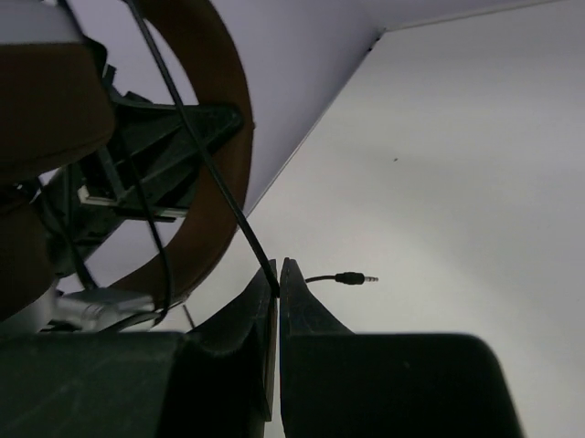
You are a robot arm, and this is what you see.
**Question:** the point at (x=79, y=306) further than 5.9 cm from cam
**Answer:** Yes.

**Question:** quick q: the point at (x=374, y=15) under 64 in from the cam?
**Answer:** Yes.

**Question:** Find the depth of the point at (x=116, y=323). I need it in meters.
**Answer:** 0.14 m or so.

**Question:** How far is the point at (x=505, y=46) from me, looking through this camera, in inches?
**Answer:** Its depth is about 20 in.

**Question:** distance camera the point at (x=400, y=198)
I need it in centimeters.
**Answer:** About 47 cm from the camera.

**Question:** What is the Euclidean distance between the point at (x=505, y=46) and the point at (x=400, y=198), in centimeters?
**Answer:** Somewhere around 26 cm.

